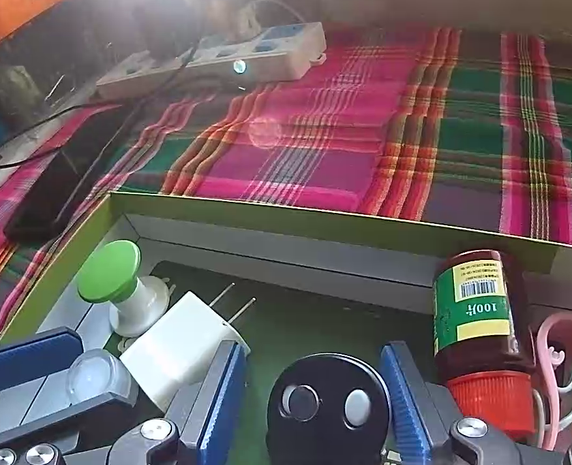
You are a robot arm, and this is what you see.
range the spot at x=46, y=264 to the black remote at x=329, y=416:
214 mm.
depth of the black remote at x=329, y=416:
105 mm.
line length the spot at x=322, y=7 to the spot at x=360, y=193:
267 mm.
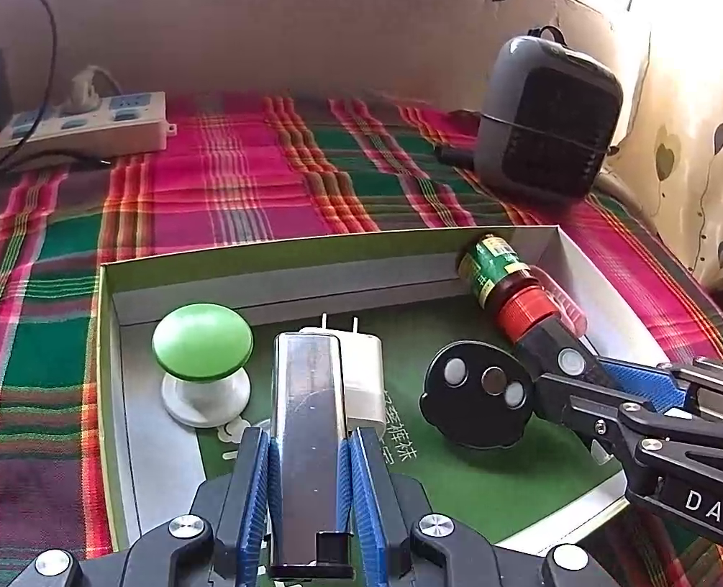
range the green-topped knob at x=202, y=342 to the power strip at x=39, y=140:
243 mm.
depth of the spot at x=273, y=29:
364 mm.
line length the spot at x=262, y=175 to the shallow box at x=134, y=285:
150 mm.
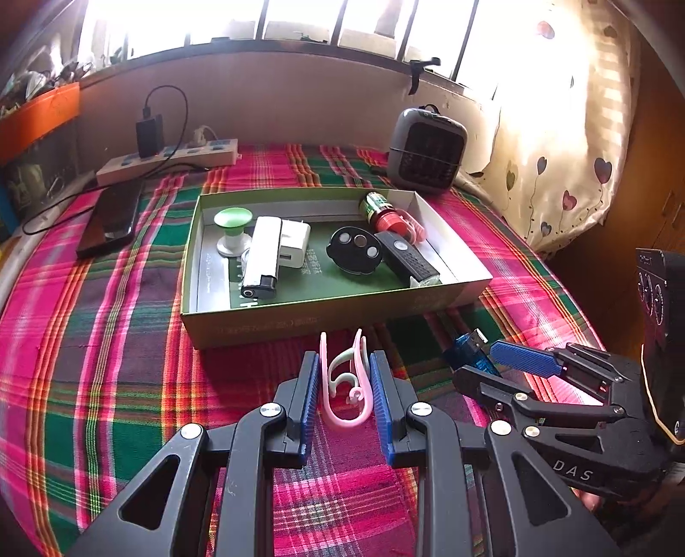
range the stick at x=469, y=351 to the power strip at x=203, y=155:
419 mm.
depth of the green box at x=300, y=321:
157 mm.
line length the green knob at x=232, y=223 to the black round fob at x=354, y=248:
103 mm.
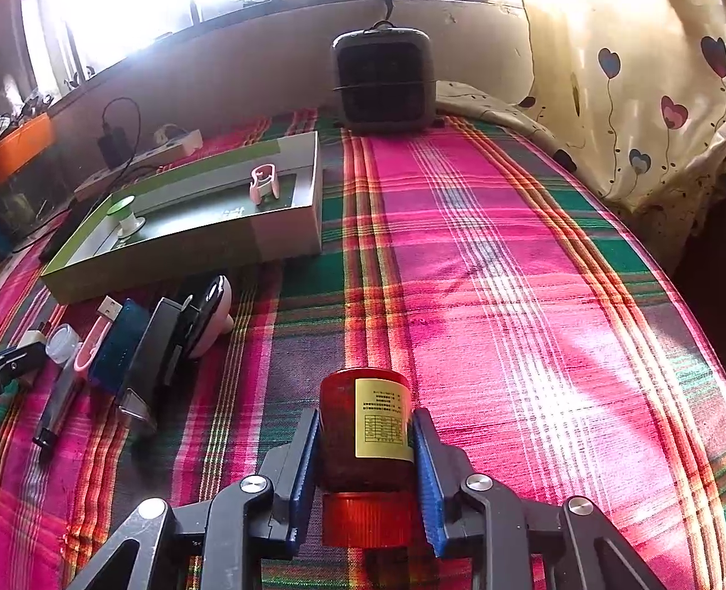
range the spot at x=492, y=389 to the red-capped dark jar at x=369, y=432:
67 mm.
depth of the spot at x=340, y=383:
104 mm.
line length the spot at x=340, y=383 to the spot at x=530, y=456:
80 mm.
